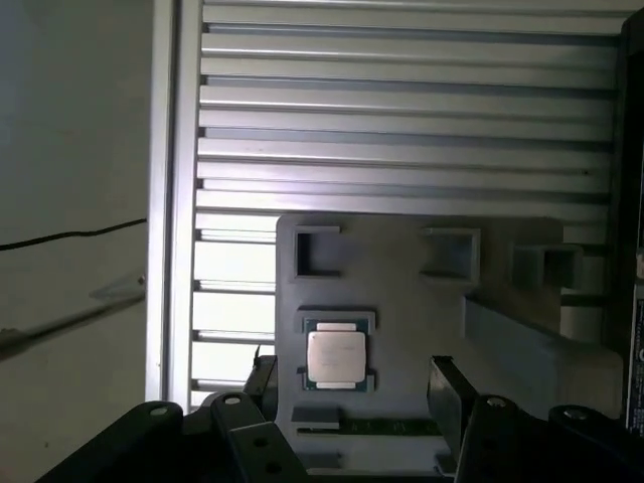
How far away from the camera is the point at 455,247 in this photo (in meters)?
0.297

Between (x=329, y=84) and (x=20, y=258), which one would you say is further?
(x=20, y=258)

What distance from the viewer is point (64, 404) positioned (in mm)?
1173

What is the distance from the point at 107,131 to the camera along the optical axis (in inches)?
44.59

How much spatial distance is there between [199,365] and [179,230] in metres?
0.108

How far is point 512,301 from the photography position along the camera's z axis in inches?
11.85

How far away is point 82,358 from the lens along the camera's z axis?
116.3 centimetres

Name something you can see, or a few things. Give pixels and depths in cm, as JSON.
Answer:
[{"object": "cpu", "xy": [336, 356], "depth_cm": 28.9}]

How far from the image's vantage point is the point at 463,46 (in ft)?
0.985

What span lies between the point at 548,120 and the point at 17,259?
4.490ft

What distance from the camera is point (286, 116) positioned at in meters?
0.305

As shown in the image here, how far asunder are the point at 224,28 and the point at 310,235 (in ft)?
0.567

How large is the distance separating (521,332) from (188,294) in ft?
0.768

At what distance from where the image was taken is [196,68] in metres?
0.304

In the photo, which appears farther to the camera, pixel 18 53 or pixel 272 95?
pixel 18 53

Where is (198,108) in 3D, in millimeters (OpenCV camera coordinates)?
(-96, -107, 307)

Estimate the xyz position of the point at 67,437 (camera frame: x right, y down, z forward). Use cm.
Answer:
(-76.6, 57.3, 118.1)
